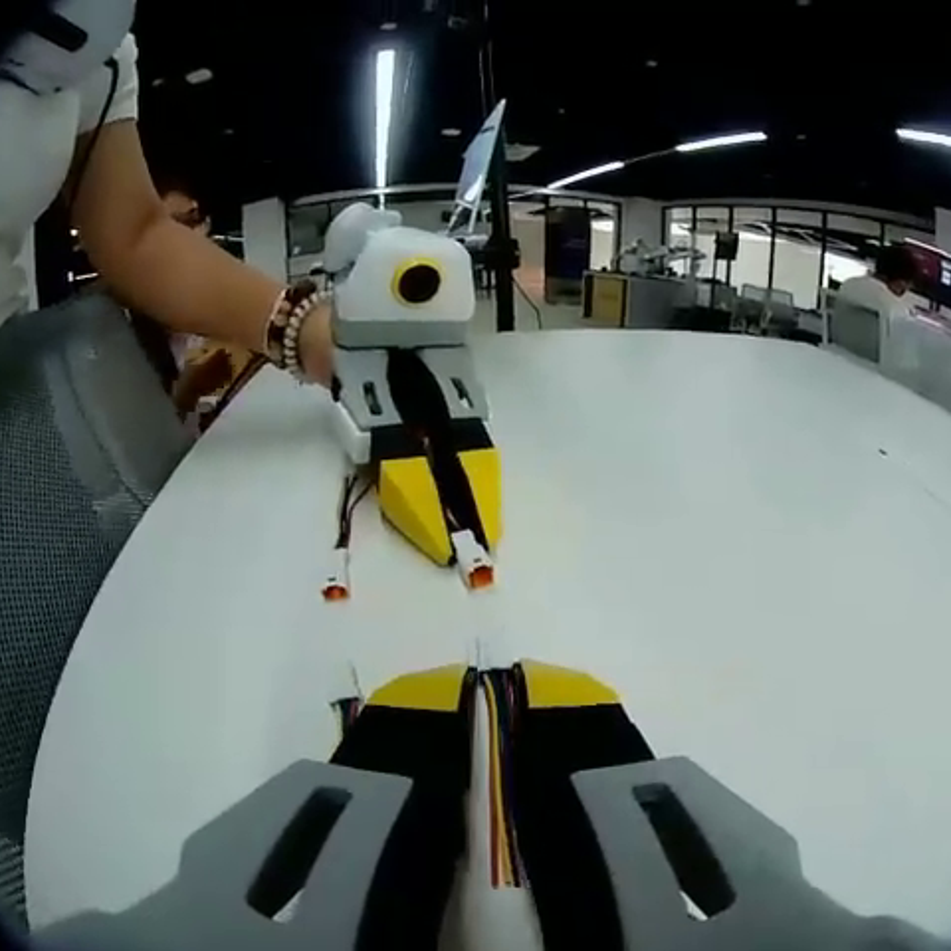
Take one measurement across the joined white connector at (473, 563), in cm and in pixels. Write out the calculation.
Actual size ≈ 2.5 cm
Endpoints: (463, 531), (482, 588)
Apparent size = √((482 − 463)² + (588 − 531)²) = 60 px
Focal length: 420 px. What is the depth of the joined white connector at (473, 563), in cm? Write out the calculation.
Distance = focal length × actual size / apparent size = 420 × 2.5 / 60 = 17.5 cm
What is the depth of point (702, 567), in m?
0.165
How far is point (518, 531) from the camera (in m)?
0.194
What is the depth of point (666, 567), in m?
0.167
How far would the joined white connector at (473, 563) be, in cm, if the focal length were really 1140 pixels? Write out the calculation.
Distance = focal length × actual size / apparent size = 1140 × 2.5 / 60 = 47.5 cm
